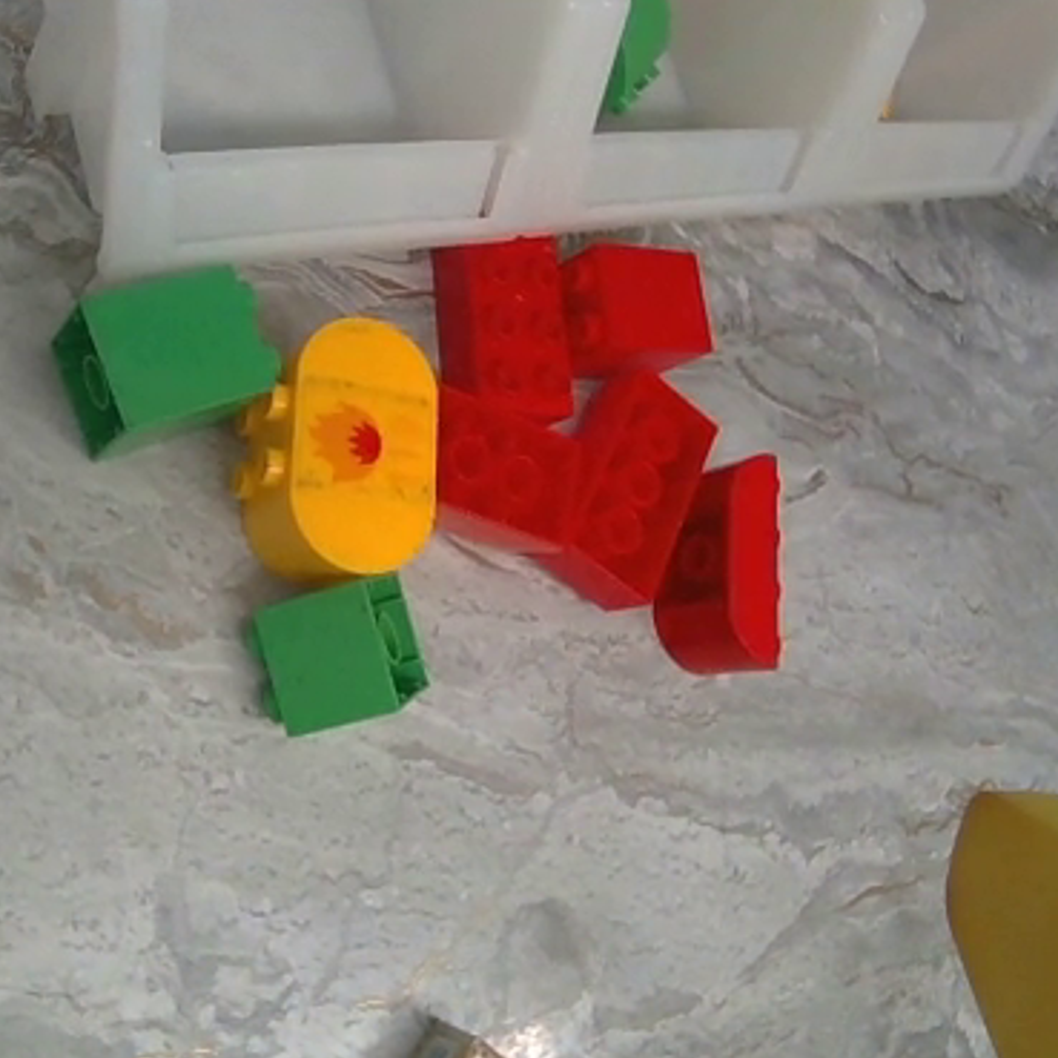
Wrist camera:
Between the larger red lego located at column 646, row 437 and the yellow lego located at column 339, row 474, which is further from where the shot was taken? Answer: the larger red lego
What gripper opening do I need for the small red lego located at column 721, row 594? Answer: 3.0 cm
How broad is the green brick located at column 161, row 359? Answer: 4.8 cm
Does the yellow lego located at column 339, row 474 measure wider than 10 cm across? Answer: no
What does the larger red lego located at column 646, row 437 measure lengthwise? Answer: 6.7 cm
